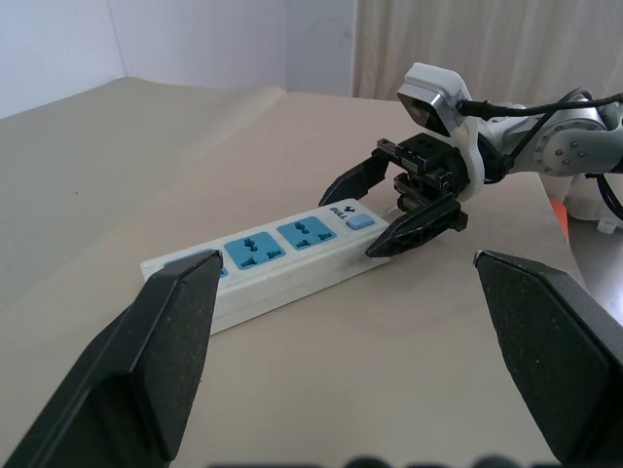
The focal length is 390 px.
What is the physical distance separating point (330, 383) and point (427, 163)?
17.2cm

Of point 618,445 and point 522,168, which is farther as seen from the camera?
point 522,168

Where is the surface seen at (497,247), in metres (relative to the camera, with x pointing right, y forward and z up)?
(0.158, 0.321, -0.011)

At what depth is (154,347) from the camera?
0.063 meters

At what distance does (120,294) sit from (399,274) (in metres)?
0.214

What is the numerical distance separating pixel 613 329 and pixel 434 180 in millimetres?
236

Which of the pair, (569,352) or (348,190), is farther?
(348,190)

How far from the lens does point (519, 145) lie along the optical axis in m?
0.303

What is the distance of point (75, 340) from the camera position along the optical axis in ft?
0.820

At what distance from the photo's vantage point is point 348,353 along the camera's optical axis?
0.773 feet

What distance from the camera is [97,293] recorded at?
0.936 ft

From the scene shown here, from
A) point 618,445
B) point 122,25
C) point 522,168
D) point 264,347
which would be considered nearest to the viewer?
point 618,445

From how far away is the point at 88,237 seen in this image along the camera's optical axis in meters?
0.350

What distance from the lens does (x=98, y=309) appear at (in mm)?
272

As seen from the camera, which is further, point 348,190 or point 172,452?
point 348,190

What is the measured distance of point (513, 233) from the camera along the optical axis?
0.338 metres

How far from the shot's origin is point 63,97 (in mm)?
711

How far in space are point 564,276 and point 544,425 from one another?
30 mm

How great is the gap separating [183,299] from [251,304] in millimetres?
180

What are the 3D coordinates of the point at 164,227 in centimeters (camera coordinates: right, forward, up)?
(-14.0, 36.0, 0.7)

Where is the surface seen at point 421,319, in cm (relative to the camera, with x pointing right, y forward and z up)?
(7.4, 25.6, -5.7)

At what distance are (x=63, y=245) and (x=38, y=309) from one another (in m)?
0.084

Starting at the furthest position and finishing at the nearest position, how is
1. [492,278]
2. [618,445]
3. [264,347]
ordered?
1. [264,347]
2. [492,278]
3. [618,445]
